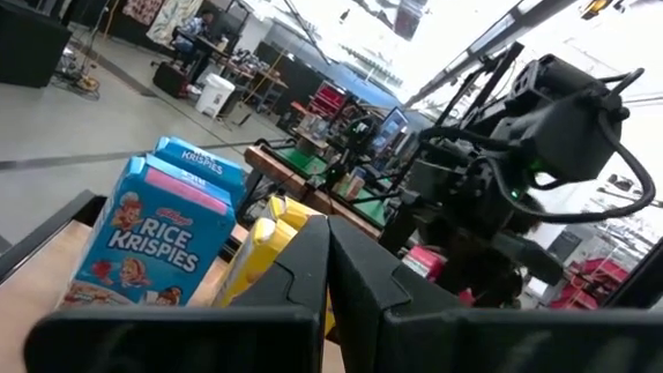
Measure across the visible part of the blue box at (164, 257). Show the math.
Actual size ≈ 7.6 cm
Endpoints: (96, 224), (203, 277)
Size in pixels = √((203 − 96)² + (277 − 224)²) = 119 px
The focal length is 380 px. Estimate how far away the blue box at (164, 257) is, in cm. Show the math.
Depth = focal length × actual size / size in pixels = 380 × 7.6 / 119 = 24.3 cm
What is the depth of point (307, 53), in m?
5.303
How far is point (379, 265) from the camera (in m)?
0.073
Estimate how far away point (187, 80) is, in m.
5.391
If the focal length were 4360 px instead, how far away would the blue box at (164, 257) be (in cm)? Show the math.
Depth = focal length × actual size / size in pixels = 4360 × 7.6 / 119 = 278.5 cm
